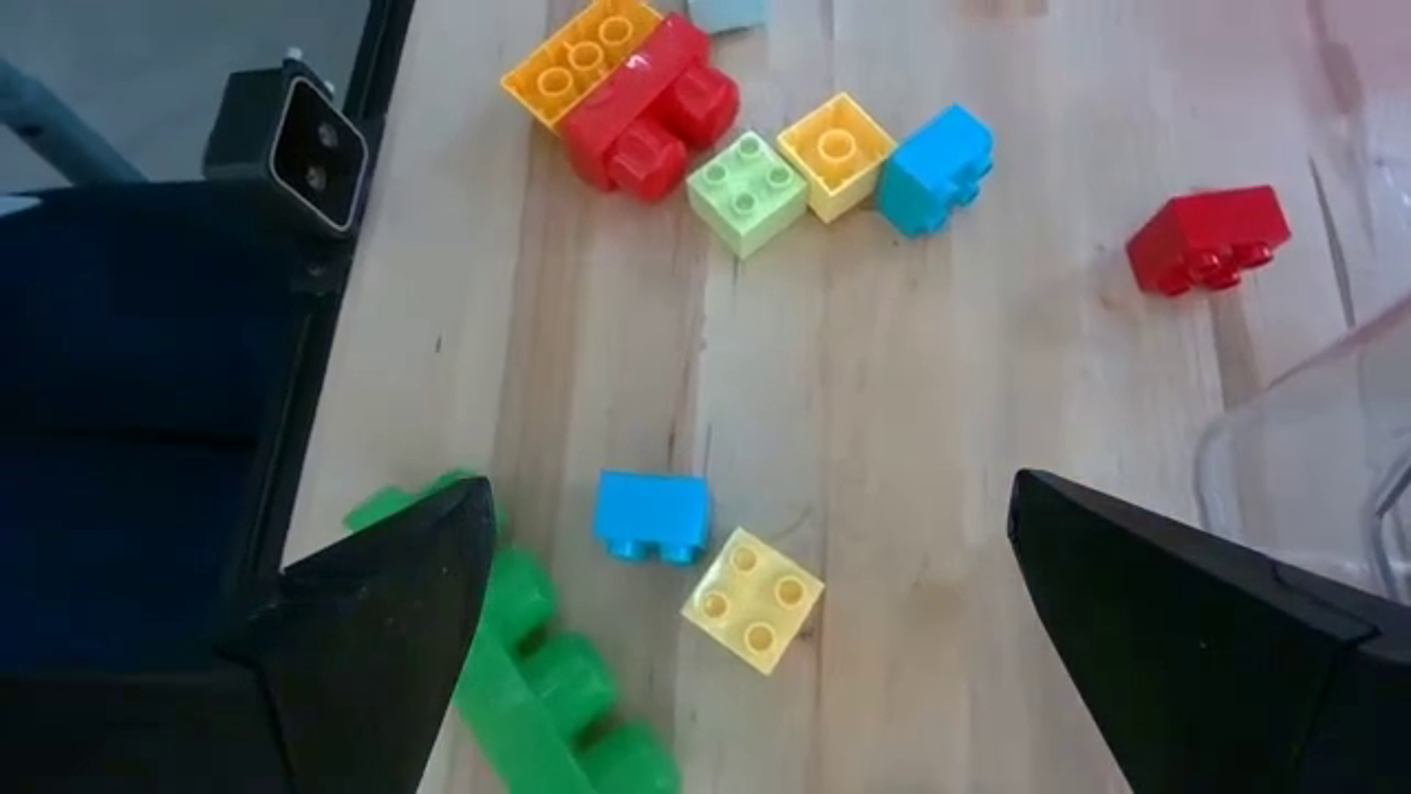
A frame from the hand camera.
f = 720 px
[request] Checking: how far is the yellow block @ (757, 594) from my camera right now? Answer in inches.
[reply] About 8.4 inches
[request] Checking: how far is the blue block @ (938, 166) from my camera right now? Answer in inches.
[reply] About 9.4 inches
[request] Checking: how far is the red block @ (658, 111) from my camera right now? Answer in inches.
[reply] About 10.5 inches
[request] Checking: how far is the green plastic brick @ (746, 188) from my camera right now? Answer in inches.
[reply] About 10.1 inches
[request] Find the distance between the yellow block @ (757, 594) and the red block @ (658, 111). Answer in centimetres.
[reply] About 17.5 centimetres
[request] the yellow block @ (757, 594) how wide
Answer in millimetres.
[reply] About 31 millimetres
